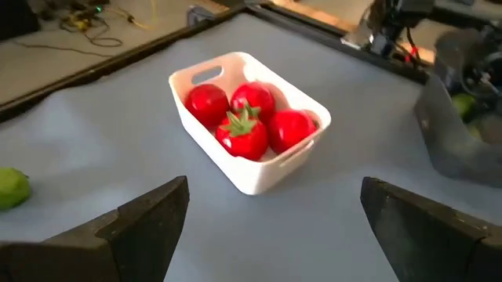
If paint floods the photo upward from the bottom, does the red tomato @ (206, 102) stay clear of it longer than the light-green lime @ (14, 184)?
yes

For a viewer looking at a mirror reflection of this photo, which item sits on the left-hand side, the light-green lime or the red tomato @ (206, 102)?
the red tomato

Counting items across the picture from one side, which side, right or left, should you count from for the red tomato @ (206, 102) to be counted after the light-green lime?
left

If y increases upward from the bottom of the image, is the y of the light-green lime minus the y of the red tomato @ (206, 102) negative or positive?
negative

